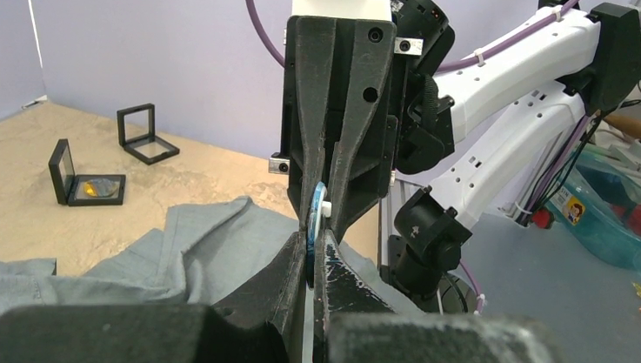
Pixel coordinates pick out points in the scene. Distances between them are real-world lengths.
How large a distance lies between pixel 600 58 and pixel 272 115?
532 millimetres

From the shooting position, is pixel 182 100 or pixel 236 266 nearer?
pixel 236 266

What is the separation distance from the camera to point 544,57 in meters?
0.348

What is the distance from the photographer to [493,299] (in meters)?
0.558

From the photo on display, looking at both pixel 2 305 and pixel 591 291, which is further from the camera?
pixel 591 291

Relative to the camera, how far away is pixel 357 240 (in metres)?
0.615

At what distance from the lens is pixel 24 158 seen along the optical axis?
1.999ft

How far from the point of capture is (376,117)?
19.7 centimetres

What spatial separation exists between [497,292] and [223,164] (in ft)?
1.724

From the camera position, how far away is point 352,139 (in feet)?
0.579

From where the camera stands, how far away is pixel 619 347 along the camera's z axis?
523 mm

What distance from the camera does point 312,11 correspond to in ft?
0.665

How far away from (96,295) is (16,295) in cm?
5.8

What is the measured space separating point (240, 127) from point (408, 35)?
1.789 feet

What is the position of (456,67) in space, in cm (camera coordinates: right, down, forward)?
(13.3, -11.1, 35.8)

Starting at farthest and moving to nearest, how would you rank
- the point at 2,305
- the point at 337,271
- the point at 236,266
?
the point at 236,266 > the point at 2,305 > the point at 337,271

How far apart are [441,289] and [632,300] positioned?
1.216ft

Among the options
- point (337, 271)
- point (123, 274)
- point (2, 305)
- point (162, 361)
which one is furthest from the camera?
point (123, 274)

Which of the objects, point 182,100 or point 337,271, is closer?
point 337,271

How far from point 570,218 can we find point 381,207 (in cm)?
39.5

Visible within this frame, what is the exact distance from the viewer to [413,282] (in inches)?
19.88

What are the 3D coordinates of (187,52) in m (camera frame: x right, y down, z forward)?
(-0.249, -0.242, 0.703)

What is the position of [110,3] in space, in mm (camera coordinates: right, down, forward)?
(-384, -325, 683)
